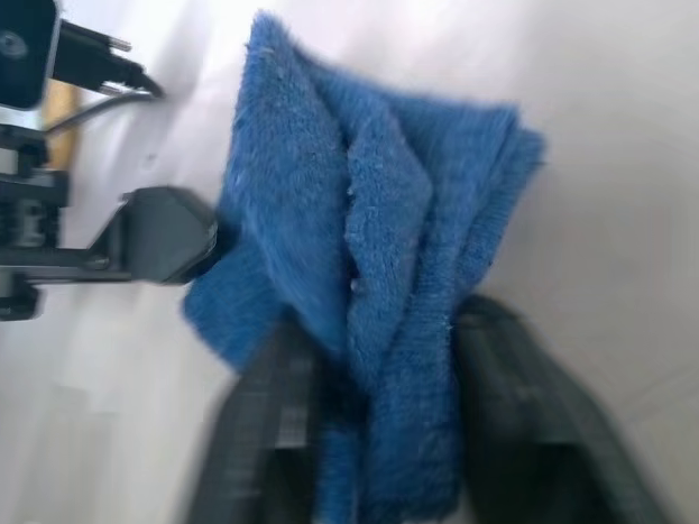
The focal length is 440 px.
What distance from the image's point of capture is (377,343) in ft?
0.23

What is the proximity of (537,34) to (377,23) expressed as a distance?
0.05 metres

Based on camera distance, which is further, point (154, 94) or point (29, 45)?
point (154, 94)

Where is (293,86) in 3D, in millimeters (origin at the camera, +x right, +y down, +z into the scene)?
(-11, -34, 85)

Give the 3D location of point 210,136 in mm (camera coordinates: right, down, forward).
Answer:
(-57, -51, 178)

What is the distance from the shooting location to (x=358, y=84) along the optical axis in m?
0.09

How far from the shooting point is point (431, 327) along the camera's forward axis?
73mm

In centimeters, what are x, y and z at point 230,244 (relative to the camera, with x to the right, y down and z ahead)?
(-3.2, -0.5, 11.9)

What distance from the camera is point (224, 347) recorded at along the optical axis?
10.6 cm

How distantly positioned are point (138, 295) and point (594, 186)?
0.16m

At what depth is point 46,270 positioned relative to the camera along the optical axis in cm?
14.2

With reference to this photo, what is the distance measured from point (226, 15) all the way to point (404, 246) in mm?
174

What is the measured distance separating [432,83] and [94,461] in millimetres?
180

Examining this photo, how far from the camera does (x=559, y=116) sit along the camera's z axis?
9.8 centimetres

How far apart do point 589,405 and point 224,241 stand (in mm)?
93

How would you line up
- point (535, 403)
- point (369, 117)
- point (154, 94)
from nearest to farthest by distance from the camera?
1. point (535, 403)
2. point (369, 117)
3. point (154, 94)

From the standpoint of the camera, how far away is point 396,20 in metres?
0.13

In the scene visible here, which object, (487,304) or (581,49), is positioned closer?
(487,304)

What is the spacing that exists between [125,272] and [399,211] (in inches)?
4.38

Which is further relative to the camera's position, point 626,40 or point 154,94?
point 154,94

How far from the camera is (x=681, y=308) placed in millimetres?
78

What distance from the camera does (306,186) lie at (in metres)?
0.08

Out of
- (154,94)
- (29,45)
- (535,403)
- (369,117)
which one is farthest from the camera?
(154,94)
